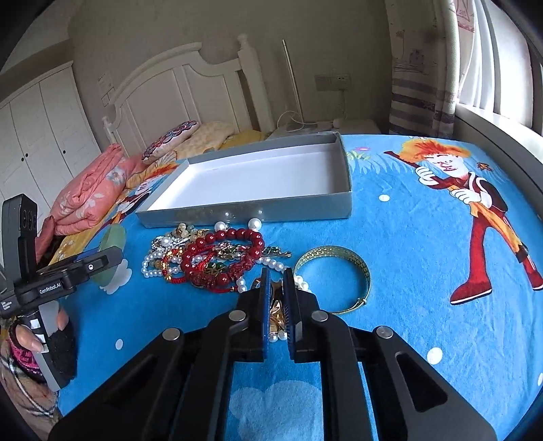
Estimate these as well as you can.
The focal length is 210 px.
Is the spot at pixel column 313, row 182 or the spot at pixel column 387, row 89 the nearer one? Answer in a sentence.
That's the spot at pixel column 313, row 182.
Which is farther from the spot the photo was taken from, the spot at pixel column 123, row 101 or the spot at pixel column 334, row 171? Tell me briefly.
The spot at pixel column 123, row 101, I'd say.
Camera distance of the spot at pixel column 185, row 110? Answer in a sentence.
I'd say 108.4 cm.
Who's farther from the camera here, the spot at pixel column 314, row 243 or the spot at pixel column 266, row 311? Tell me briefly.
Looks like the spot at pixel column 314, row 243.
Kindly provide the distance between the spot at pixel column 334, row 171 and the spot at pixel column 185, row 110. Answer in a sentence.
The distance is about 121.1 cm.
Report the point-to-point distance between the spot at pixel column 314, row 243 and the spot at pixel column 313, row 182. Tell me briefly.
Around 10.2 cm, point to point.
